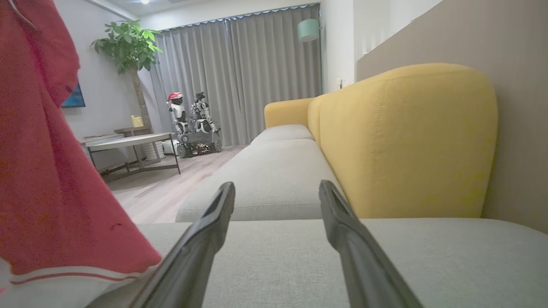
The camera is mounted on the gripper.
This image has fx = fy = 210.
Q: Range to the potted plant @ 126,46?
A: 2.77 meters
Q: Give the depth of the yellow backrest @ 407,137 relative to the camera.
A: 0.48 meters
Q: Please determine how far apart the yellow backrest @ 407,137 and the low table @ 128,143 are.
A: 2.22 meters
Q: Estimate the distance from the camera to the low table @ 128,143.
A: 1.95 meters
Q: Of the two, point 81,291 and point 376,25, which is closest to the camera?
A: Point 81,291
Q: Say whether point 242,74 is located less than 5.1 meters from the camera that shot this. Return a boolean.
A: True
